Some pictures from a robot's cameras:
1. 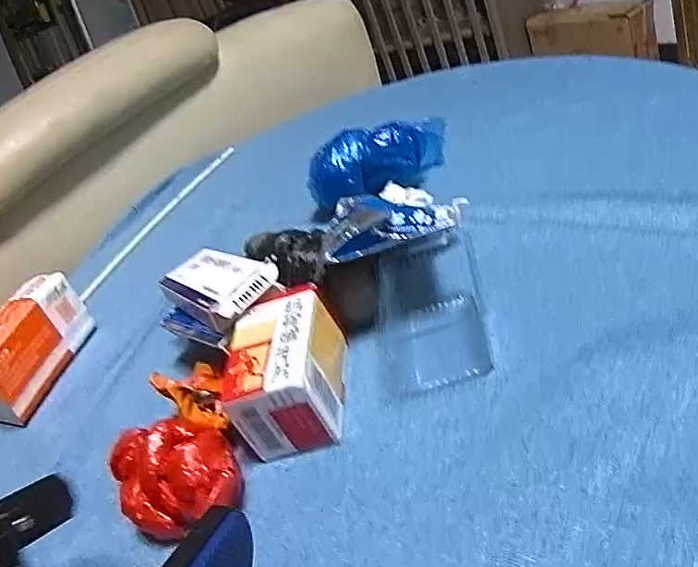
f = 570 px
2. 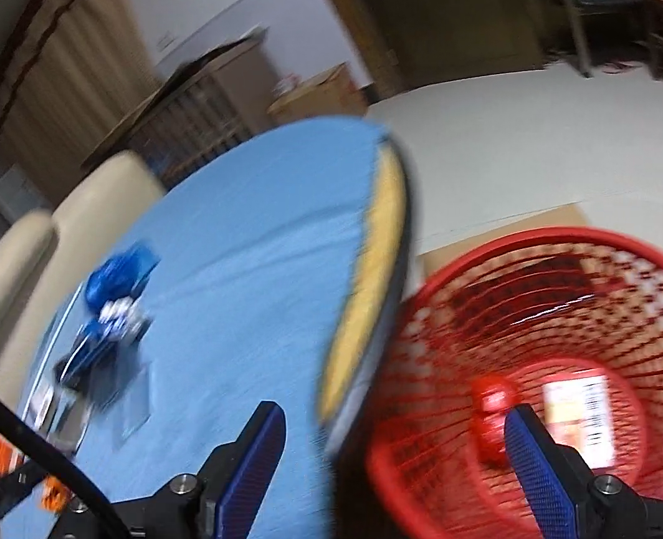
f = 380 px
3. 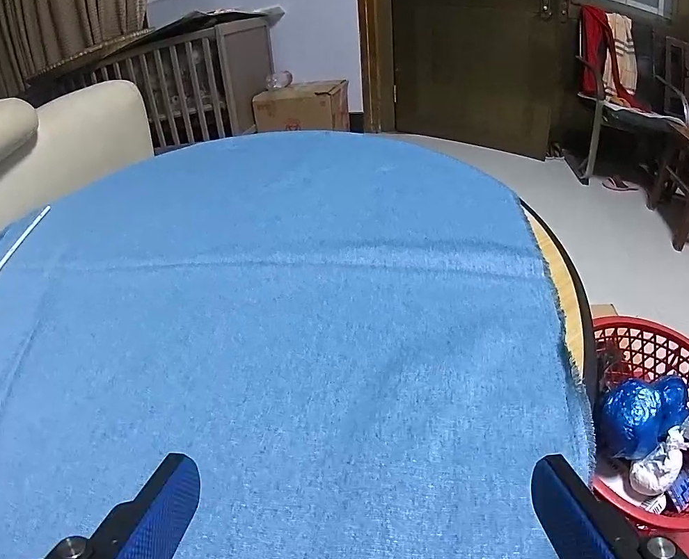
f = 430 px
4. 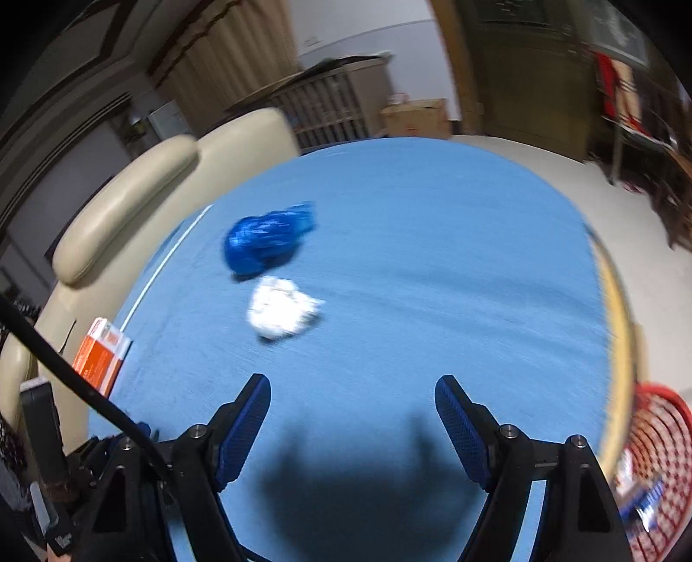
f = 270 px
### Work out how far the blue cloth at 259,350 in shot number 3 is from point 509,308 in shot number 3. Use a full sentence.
The blue cloth at 259,350 in shot number 3 and point 509,308 in shot number 3 are 203 mm apart.

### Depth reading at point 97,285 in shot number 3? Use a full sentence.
The camera sees point 97,285 in shot number 3 at a depth of 417 mm.

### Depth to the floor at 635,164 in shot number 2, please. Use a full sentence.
Seen from the camera, the floor at 635,164 in shot number 2 lies at a depth of 959 mm.

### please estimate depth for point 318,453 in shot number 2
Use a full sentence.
The camera is separated from point 318,453 in shot number 2 by 173 mm.

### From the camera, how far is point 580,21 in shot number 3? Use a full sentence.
Point 580,21 in shot number 3 sits 1859 mm from the camera.

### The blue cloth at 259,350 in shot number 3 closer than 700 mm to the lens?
Yes.

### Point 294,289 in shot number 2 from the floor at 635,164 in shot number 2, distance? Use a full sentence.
The vector from point 294,289 in shot number 2 to the floor at 635,164 in shot number 2 has a length of 1292 mm.

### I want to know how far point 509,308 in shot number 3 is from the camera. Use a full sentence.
Point 509,308 in shot number 3 sits 333 mm from the camera.

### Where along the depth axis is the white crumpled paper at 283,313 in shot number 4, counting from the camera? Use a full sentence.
Looking through the camera, the white crumpled paper at 283,313 in shot number 4 is about 213 mm away.

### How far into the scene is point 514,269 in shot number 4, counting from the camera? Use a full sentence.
The estimated depth of point 514,269 in shot number 4 from the camera is 205 mm.

